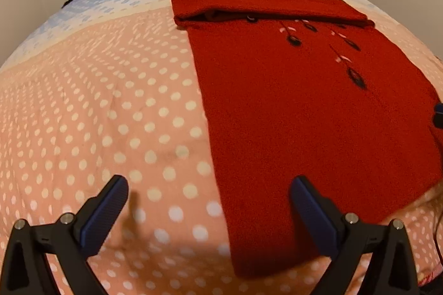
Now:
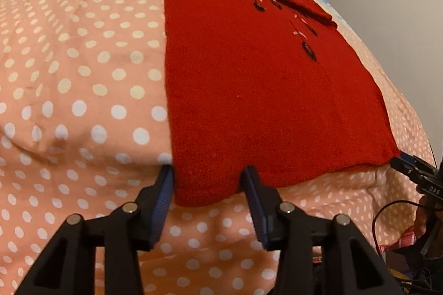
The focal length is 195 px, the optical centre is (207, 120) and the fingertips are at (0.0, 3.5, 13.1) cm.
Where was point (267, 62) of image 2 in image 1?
[315, 117]
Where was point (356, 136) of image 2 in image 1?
[417, 162]
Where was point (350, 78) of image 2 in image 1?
[402, 89]
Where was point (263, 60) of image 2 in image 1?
[311, 117]
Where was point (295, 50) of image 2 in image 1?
[342, 86]
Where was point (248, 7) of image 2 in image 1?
[282, 46]
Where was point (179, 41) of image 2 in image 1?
[220, 121]
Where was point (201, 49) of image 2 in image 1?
[245, 127]
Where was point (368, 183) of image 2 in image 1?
[433, 195]
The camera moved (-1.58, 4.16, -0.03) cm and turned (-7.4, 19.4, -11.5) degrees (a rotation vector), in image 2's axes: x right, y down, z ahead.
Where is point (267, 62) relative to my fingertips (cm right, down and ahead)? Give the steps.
Same point in image 1: (315, 117)
Lens distortion: too large to triangulate
Depth by eye ≈ 16.2 cm
Right of the camera ≈ 5.3 cm
Down from the camera ≈ -5.2 cm
From the fingertips = (right, down, depth) - fingertips = (5.3, -5.2, 16.2) - (0.0, 3.5, 13.1) = (5.3, -8.7, 3.1) cm
Would closing now pinch that exact spot? no
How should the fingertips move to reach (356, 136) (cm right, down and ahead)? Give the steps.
Same point in image 1: (417, 162)
Lens distortion: too large to triangulate
Depth by eye ≈ 16.6 cm
Right of the camera ≈ 16.2 cm
Down from the camera ≈ 1.7 cm
From the fingertips = (right, down, depth) - fingertips = (16.2, 1.7, 16.6) - (0.0, 3.5, 13.1) = (16.2, -1.8, 3.5) cm
Would closing now pinch that exact spot? no
